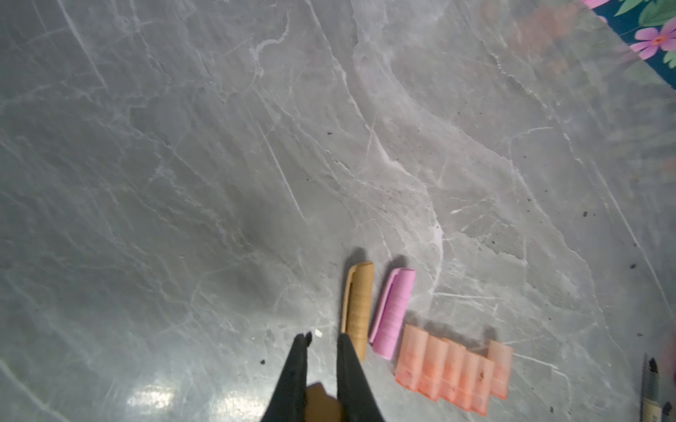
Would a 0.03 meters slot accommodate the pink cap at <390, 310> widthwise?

yes

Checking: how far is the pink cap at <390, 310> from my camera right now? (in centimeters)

15.7 centimeters

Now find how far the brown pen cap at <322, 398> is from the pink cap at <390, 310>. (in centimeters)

9.7 centimeters

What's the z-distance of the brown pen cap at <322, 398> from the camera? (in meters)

0.072 meters

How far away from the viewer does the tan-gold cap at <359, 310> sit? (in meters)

0.150 meters

